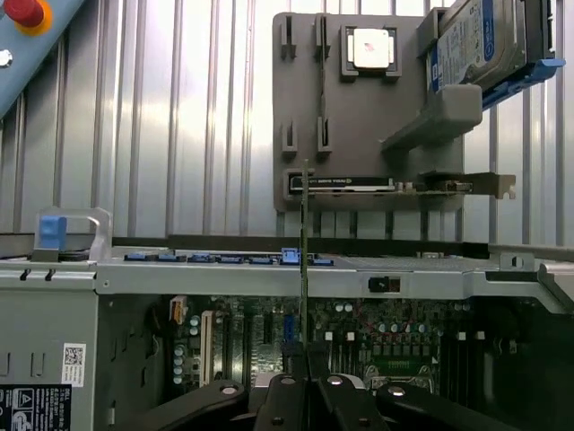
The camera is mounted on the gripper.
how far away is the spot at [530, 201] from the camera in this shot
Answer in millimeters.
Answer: 401 millimeters
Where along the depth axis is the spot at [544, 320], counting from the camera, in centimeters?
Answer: 29.0 centimeters
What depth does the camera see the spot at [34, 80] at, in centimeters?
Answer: 37.2 centimeters
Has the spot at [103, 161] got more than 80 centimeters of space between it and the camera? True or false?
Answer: false
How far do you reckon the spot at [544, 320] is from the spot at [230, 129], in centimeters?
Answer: 34.2 centimeters
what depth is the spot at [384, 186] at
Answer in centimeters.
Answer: 30.8 centimeters
